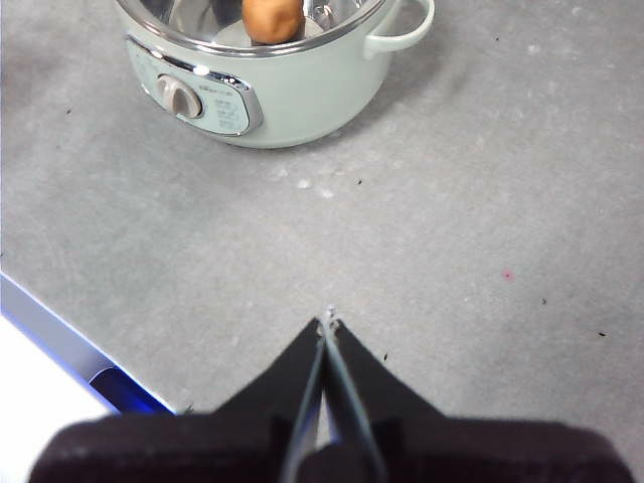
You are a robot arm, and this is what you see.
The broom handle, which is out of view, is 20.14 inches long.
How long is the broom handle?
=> 20.14 inches
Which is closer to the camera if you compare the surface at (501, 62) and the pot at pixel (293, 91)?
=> The pot at pixel (293, 91)
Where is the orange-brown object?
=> in the pot
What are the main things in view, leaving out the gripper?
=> electric pot, round orange-brown object, grey surface, blue strip
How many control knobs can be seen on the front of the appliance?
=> There is one control knob.
